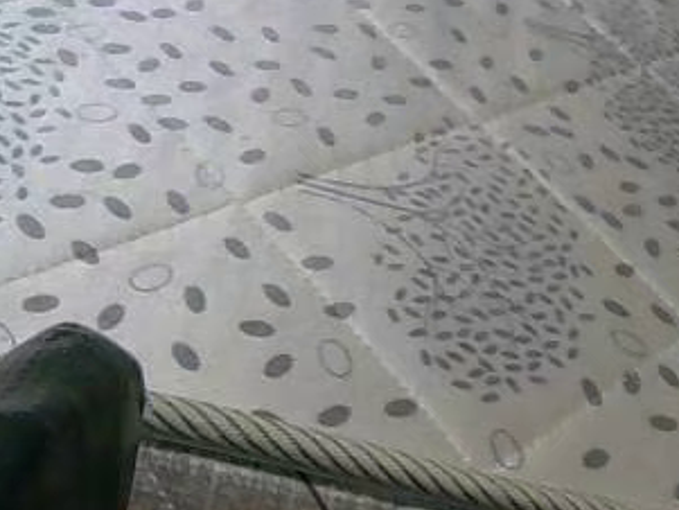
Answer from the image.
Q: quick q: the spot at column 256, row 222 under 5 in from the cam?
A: No
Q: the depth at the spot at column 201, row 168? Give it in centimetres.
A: 26.8 cm
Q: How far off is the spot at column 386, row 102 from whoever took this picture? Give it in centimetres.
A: 31.4 cm
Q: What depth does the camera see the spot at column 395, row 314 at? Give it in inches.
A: 9.9 in
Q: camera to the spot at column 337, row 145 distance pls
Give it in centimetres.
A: 29.2 cm
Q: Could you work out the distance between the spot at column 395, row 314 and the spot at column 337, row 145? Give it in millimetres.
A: 66 mm
